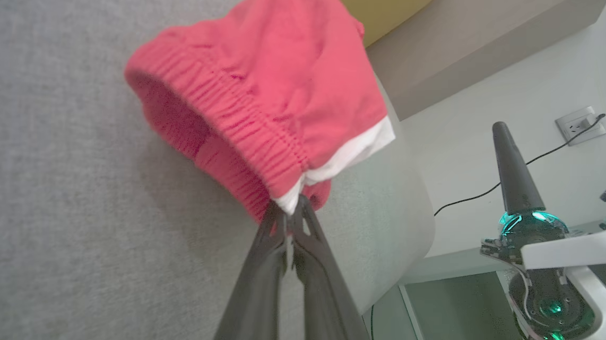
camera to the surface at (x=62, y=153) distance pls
10 centimeters

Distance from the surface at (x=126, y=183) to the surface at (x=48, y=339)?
6 centimeters

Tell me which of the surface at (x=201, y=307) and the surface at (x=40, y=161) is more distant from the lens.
the surface at (x=201, y=307)

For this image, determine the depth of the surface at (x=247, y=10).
11 centimeters

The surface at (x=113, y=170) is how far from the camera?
11 centimeters

